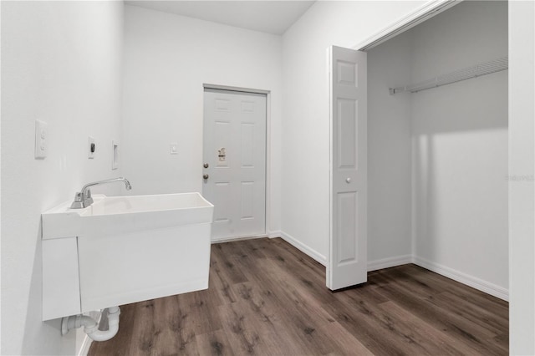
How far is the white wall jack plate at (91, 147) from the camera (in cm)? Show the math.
Edges: (91, 136), (90, 158)
Physical size: about 12.9 cm
Size in pixels = sqrt((91 - 90)^2 + (158 - 136)^2) = 22 px
Focal length: about 270 px
Depth = focal length * physical size / size in pixels = 270 * 12.9 / 22 = 158.3 cm
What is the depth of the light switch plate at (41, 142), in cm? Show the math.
Edges: (41, 120), (40, 159)
Physical size: about 12.5 cm
Size in pixels = sqrt((41 - 40)^2 + (159 - 120)^2) = 39 px
Depth = focal length * physical size / size in pixels = 270 * 12.5 / 39 = 86.5 cm
